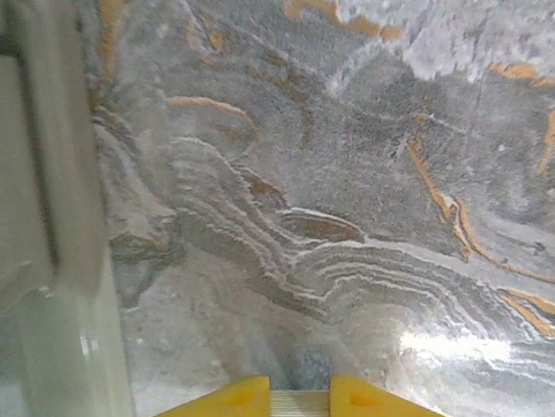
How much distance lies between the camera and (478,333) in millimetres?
92

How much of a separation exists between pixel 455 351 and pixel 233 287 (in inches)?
1.93

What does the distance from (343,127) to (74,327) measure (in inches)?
2.50

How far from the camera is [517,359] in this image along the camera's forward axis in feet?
0.307

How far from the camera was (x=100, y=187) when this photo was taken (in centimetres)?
8.7

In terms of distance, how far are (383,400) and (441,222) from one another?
0.113 ft

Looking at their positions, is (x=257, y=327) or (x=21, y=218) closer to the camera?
(x=21, y=218)

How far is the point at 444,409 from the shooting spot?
98 mm

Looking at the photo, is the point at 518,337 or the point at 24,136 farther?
the point at 518,337

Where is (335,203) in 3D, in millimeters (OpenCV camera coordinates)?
(11, -1, 85)

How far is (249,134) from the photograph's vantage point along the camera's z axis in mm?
82

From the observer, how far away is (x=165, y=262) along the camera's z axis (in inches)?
3.55

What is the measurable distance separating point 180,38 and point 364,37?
0.031 metres

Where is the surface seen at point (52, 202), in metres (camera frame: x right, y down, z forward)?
(-0.038, -0.001, 0.078)

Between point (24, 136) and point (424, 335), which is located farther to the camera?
point (424, 335)

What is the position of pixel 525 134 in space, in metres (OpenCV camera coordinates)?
(0.045, -0.013, 0.080)

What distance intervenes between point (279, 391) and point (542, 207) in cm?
6.6

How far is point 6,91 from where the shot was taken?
2.62 inches

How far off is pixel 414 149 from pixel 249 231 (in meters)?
0.034

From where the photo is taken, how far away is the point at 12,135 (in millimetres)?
68

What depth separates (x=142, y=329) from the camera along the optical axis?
0.095m
